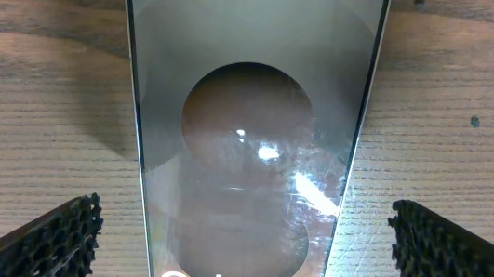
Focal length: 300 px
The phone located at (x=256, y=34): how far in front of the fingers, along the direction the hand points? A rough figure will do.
1 in
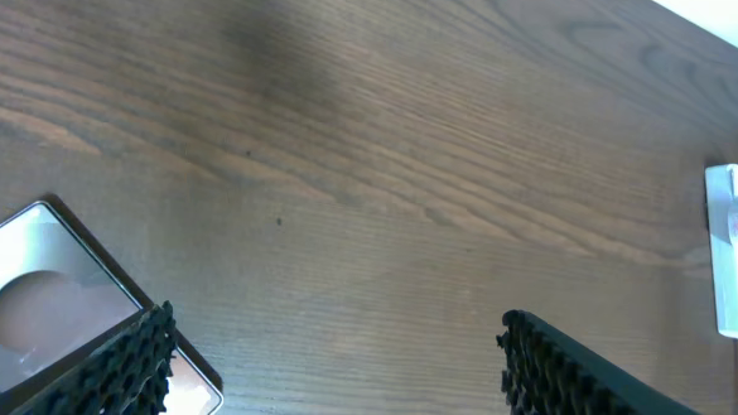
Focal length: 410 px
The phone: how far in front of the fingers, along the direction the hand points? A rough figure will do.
4 in
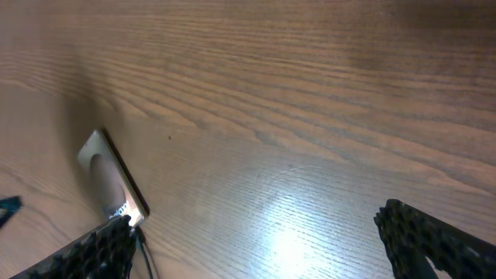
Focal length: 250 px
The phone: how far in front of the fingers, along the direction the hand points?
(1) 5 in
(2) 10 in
2
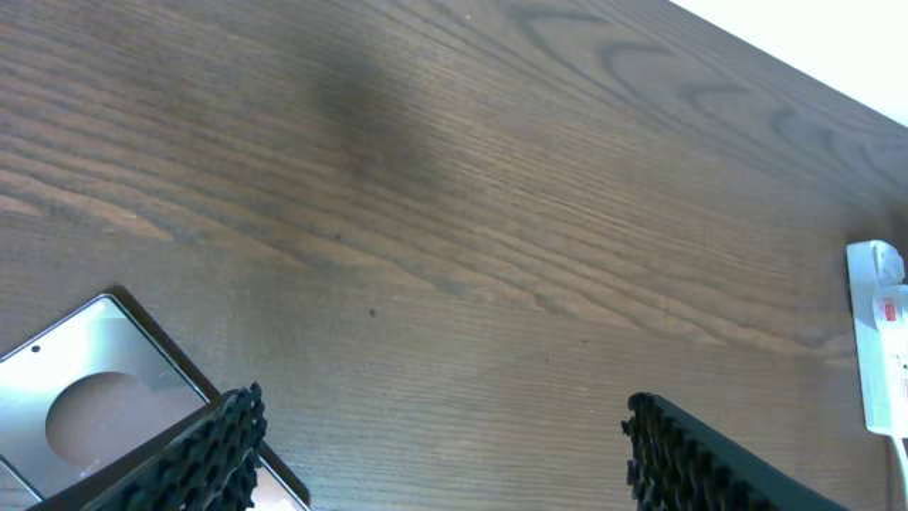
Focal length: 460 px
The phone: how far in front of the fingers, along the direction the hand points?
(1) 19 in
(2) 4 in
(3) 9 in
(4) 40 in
2
